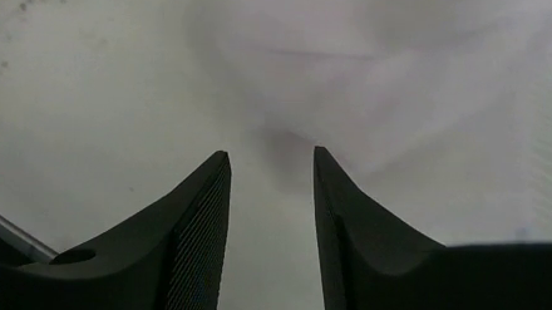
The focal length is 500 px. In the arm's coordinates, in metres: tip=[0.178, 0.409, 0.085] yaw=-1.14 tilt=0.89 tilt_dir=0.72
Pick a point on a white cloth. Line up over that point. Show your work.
White cloth: pixel (378, 16)
Going straight down, the gripper lands at: (326, 136)
Error right in the image ≈ 0.022 m
Error up in the image ≈ 0.048 m
Image right, in the arm's axes = (cos(yaw), sin(yaw)) = (cos(-1.14), sin(-1.14)) = (0.418, -0.909)
Image up, in the arm's axes = (-sin(yaw), cos(yaw)) = (0.909, 0.418)
Move = error right * image right + error up * image up = 0.022 * (0.418, -0.909) + 0.048 * (0.909, 0.418) = (0.053, 0.000) m
Goal = tip + move = (0.178, 0.409) + (0.053, 0.000) = (0.231, 0.409) m
Distance to move = sqrt(0.053^2 + 0.000^2) = 0.053 m
Lined up already (within 0.02 m)? 0.053 >= 0.02, so no
